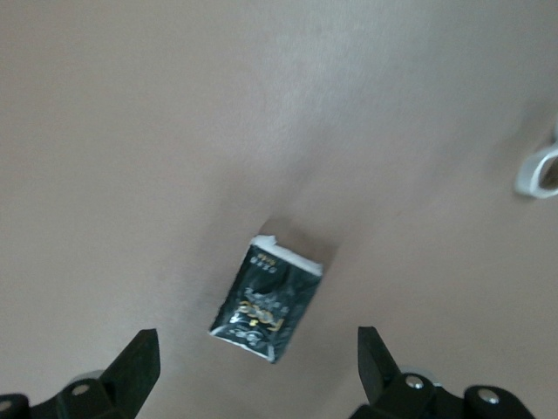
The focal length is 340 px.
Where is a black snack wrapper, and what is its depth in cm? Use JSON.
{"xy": [272, 291], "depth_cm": 22.1}
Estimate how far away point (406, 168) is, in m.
0.230
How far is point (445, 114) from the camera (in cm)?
22.3
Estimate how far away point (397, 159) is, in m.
0.229
